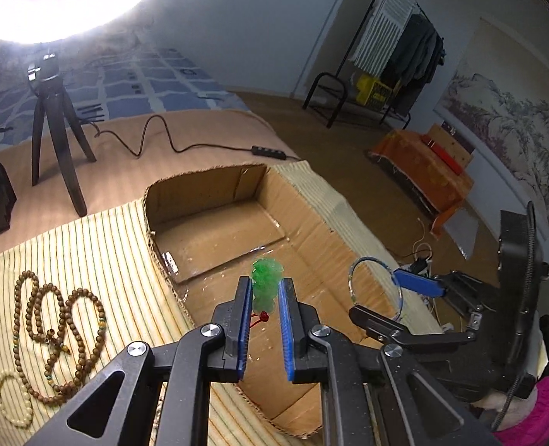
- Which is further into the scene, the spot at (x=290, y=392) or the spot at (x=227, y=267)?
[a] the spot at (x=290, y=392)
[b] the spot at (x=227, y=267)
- [b]
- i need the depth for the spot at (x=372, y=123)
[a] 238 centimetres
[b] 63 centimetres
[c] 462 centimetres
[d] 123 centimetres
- [a]
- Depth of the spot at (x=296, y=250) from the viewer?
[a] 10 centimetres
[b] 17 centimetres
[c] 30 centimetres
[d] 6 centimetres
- [c]
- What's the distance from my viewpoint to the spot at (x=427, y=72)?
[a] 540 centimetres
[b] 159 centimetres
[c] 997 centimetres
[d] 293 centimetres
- [b]
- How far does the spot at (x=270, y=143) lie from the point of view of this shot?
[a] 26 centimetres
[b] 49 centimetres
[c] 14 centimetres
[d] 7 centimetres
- [b]
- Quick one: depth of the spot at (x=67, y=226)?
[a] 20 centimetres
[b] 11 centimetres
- [a]
